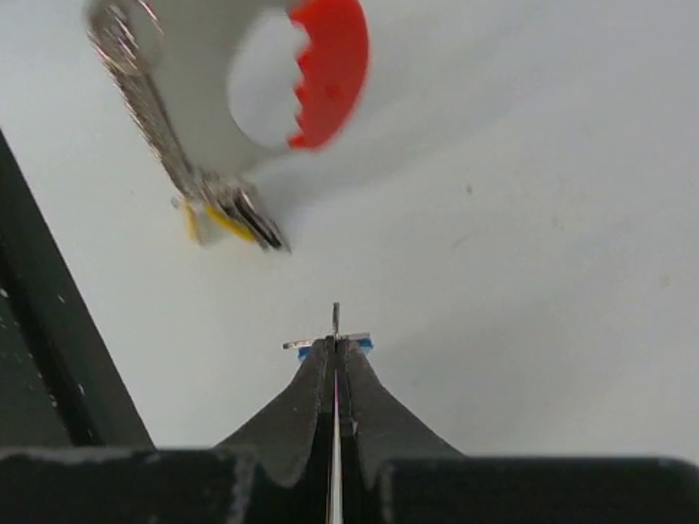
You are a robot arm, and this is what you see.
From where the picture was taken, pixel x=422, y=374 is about 34.3 cm away.
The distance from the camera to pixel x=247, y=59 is 38.3 cm.
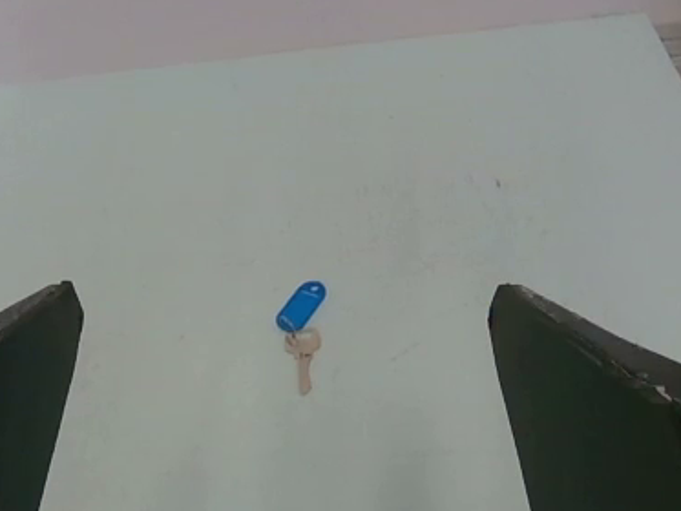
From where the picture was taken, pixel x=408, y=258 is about 54.4 cm away.
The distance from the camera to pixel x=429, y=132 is 64.1 cm.
